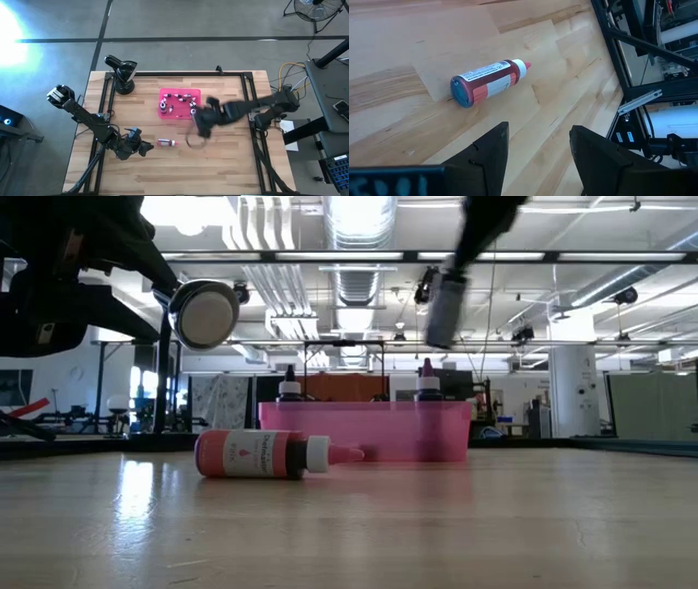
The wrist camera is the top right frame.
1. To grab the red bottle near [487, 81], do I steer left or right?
Left!
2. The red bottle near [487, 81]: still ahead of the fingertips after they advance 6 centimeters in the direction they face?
yes
